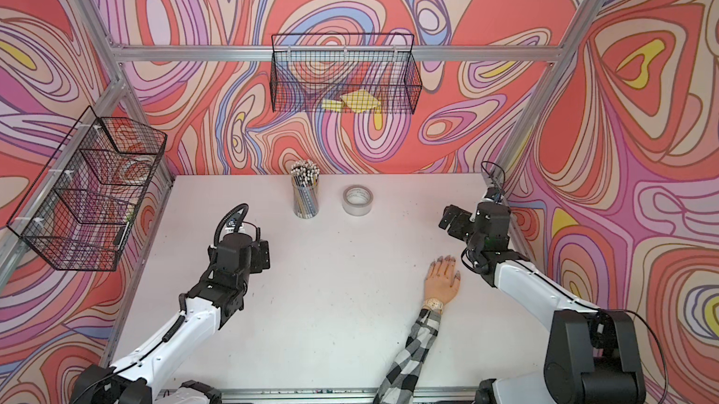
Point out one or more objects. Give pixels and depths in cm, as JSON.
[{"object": "clear tape roll", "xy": [356, 199], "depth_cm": 115.1}, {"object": "yellow sticky notes", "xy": [357, 101], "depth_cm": 93.2}]
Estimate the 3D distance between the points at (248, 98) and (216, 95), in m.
0.10
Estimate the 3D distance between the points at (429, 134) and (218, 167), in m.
0.74
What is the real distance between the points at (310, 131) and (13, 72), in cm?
73.7
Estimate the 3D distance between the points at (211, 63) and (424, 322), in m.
0.89
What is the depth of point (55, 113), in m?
0.73
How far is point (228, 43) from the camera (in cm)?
91.8
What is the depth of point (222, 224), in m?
0.63
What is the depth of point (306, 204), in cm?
106.7
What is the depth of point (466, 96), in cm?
104.2
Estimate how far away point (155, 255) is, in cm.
102.9
